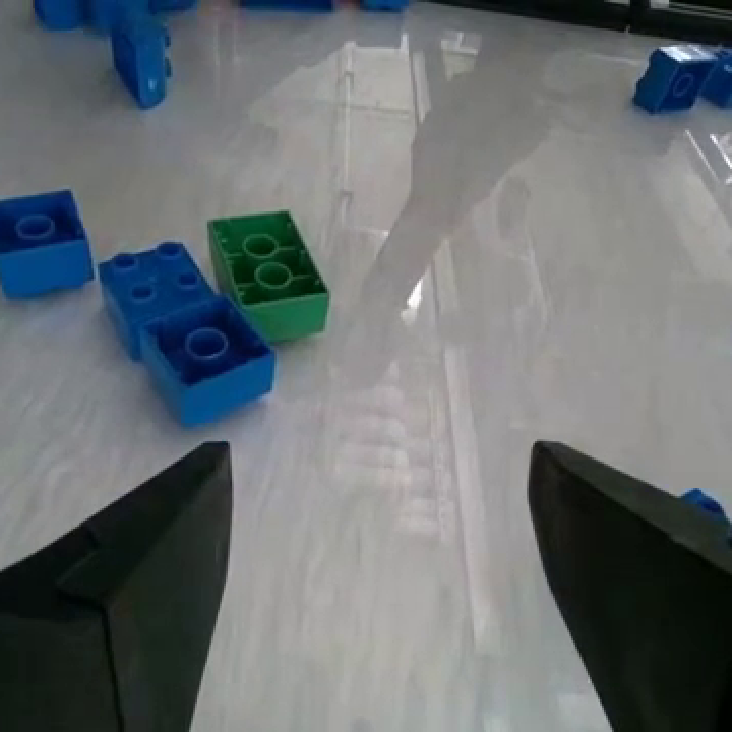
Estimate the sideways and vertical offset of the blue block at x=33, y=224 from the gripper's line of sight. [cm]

Slide 11.1 cm left and 1.9 cm up.

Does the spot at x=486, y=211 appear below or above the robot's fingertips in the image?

In the image, the spot at x=486, y=211 is above the robot's fingertips.

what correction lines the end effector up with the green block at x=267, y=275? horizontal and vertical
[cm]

Just 2.6 cm left and 0.3 cm up.

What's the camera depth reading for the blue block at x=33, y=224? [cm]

Looks like 23.8 cm.

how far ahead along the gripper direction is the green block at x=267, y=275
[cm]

13.2 cm.

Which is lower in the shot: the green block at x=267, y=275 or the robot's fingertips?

The robot's fingertips are lower in the shot.

